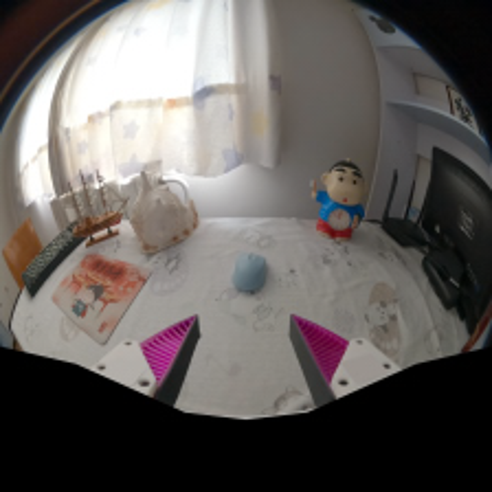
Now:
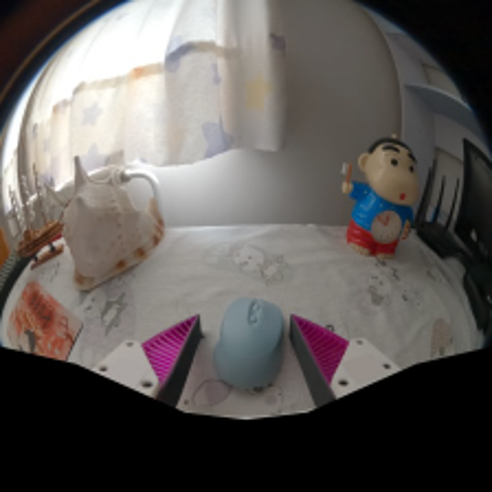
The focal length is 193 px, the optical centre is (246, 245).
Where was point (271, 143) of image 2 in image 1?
[269, 162]
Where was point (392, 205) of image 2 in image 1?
[341, 205]
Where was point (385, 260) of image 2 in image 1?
[341, 241]
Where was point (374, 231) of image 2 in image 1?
[331, 222]
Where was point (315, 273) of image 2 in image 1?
[289, 245]
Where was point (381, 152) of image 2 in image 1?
[334, 172]
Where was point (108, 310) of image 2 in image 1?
[170, 263]
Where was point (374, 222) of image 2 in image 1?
[331, 217]
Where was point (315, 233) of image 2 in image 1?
[294, 224]
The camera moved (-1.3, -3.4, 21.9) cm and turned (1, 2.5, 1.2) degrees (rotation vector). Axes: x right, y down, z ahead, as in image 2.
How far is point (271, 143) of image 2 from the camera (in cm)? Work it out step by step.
In image 1: (269, 162)
Lens distortion: too large to triangulate
Estimated depth: about 41.9 cm
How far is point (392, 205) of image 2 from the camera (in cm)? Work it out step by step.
In image 1: (341, 205)
Lens distortion: too large to triangulate
Estimated depth: about 24.1 cm
